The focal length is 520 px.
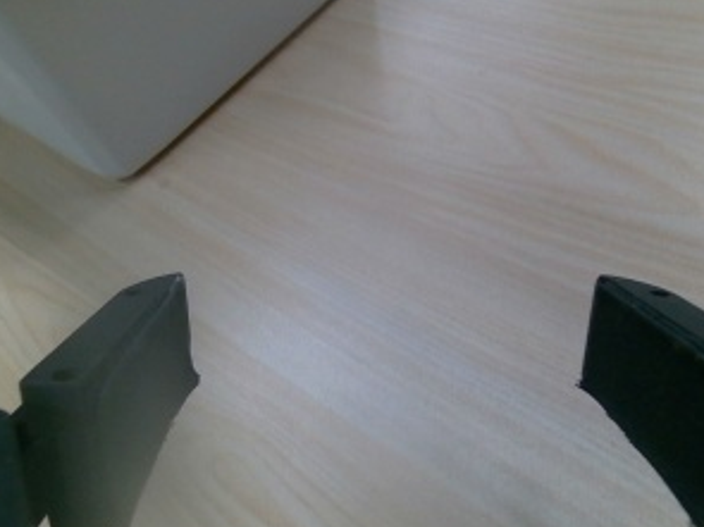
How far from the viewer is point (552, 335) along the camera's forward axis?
17.4 centimetres

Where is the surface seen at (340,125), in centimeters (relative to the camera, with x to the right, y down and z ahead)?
(-0.6, -6.6, 24.8)

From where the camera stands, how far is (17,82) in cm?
20.1

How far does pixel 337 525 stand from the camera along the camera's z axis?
0.152 metres

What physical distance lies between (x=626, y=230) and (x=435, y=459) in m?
0.109

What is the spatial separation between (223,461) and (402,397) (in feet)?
0.205

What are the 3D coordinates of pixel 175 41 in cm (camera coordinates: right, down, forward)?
(-7.9, -9.9, 23.0)

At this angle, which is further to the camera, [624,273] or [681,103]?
[681,103]

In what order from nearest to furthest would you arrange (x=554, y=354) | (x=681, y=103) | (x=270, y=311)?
1. (x=554, y=354)
2. (x=270, y=311)
3. (x=681, y=103)

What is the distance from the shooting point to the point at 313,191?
227 millimetres

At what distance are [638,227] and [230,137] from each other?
0.184 metres

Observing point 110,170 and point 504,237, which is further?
point 110,170

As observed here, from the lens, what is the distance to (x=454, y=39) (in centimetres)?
26.9

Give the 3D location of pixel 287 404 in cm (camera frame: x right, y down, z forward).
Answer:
(-2.2, 4.8, 17.6)

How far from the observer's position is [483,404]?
0.165 metres

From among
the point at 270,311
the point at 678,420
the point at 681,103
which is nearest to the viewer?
the point at 678,420

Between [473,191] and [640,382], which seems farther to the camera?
[473,191]

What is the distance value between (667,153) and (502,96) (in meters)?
0.073

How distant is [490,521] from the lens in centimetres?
14.7

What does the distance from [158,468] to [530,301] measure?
0.455 feet

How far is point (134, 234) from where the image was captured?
0.231 m

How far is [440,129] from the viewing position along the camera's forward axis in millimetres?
235

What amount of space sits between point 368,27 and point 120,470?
0.272 meters
